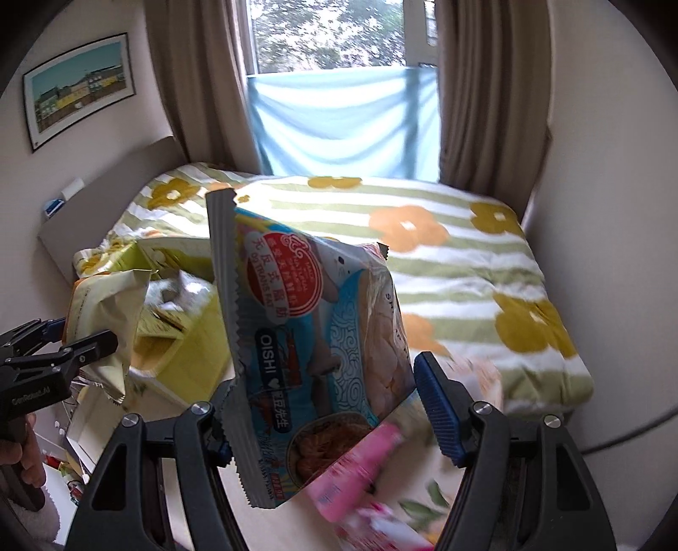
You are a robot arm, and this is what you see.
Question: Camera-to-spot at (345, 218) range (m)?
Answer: About 0.906 metres.

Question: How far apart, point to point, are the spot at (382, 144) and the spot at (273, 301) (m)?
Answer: About 1.375 metres.

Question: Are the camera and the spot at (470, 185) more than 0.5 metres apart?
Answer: Yes.

